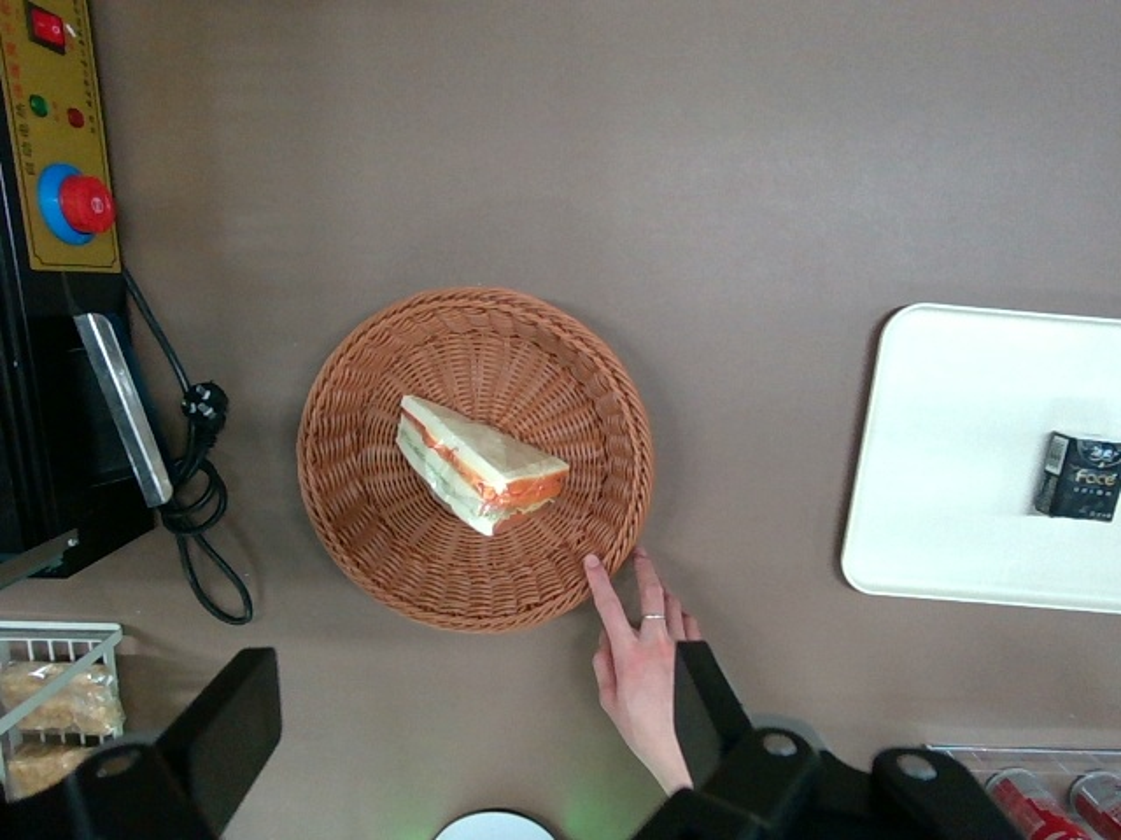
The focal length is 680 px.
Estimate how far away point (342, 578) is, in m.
0.64
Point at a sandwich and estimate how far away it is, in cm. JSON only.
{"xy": [477, 466], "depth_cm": 50.3}
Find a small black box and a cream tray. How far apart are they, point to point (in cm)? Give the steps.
Small black box: pixel (1078, 478), depth ≈ 57.9 cm
Cream tray: pixel (946, 455), depth ≈ 60.1 cm
Difference across the image ≈ 10.2 cm
Depth difference = 60.1 - 57.9 = 2.2 cm
Total distance = √(difference across the image² + depth difference²) = √(10.2² + 2.2²) = 10.4 cm
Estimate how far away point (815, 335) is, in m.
0.58
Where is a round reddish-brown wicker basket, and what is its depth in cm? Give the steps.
Position in the image: (352, 508)
Edge pixels: (298, 460), (654, 460)
Span in pixels = 654 - 298 = 356 px
Real span ≈ 29.3 cm
Distance = focal length × real span / span in pixels = 680 × 29.3 / 356 = 56.0 cm
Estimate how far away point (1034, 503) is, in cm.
60.8
